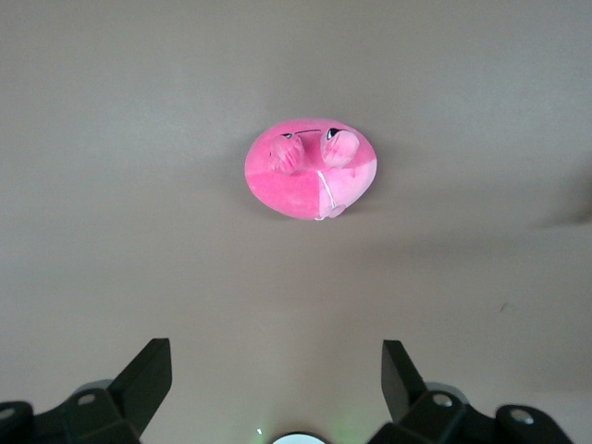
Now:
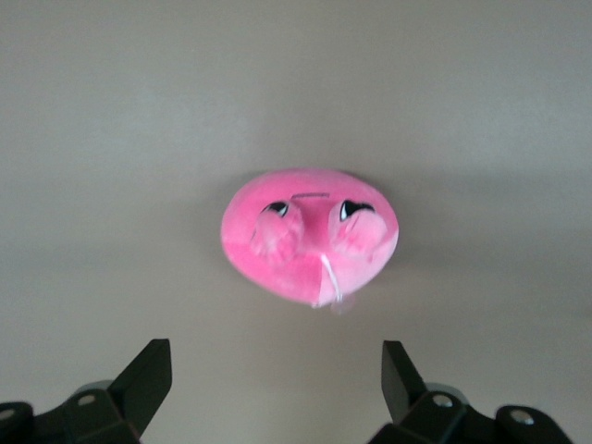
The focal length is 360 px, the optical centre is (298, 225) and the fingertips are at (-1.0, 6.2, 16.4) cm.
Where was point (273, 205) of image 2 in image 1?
[282, 134]
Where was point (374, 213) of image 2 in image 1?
[349, 131]
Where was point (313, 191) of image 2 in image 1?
[309, 128]
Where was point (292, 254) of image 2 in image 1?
[297, 167]
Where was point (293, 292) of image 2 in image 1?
[300, 206]
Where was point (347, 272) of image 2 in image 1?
[337, 183]
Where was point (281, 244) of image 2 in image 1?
[289, 155]
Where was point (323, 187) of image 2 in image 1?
[316, 125]
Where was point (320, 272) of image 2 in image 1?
[318, 185]
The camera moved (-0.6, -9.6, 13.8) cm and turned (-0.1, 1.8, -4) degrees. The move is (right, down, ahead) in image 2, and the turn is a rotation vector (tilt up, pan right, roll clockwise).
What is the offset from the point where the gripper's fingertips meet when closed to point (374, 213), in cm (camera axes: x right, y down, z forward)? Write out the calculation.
In image 1: (349, 131)
Lens distortion: small
Corrected for the turn = (349, 131) rotated by (0.1, -1.8, 4) degrees = (344, 134)
Parallax in y = 134 - 213 = -79 px
Pixels from centre = 134 - 225 = -91 px
Depth = (focal length * move down - pixels from centre * move ahead) / parallax = (360 * (-9.6) - (-91) * 13.8) / (-79) = (-3456 - (-1255.8)) / (-79) = -2200.2 / (-79) = 27.9 cm
Right of the camera = (x - centre x) * depth / focal length = (374 - 298) * 27.9 / 360 = 5.9 cm
Down from the camera = (y - centre y) * depth / focal length = (213 - 225) * 27.9 / 360 = -0.9 cm
Offset = (right, down, depth) - fingertips = (5.9, -0.9, 27.9) - (-1.0, 6.2, 16.4) = (6.9, -7.1, 11.5) cm
Between the fingers? no
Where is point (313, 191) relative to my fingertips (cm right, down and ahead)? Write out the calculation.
In image 1: (309, 128)
Lens distortion: small
Corrected for the turn = (309, 128) rotated by (0.1, -1.8, 4) degrees = (304, 128)
Parallax in y = 128 - 191 = -63 px
Pixels from centre = 128 - 225 = -97 px
Depth = (focal length * move down - pixels from centre * move ahead) / parallax = (360 * (-9.6) - (-97) * 13.8) / (-63) = (-3456 - (-1338.6)) / (-63) = -2117.4 / (-63) = 33.6 cm
Right of the camera ≈ 1.3 cm
Down from the camera ≈ -3.3 cm
Offset = (right, down, depth) - fingertips = (1.3, -3.3, 33.6) - (-1.0, 6.2, 16.4) = (2.3, -9.5, 17.2) cm
Between the fingers? no
